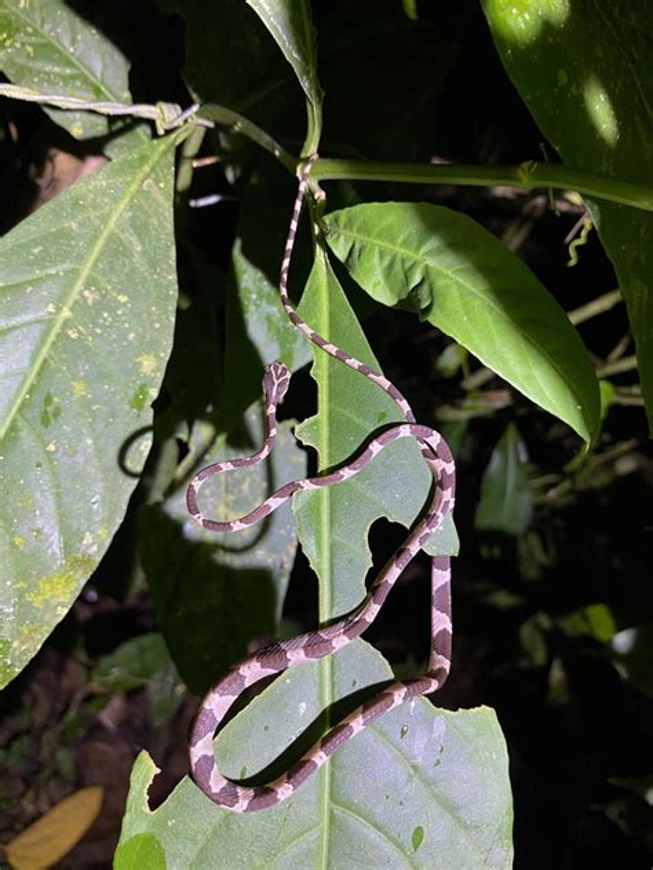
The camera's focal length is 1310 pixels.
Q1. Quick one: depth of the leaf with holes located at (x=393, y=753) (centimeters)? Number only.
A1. 38.7

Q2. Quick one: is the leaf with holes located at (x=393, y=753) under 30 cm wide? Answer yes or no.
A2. yes

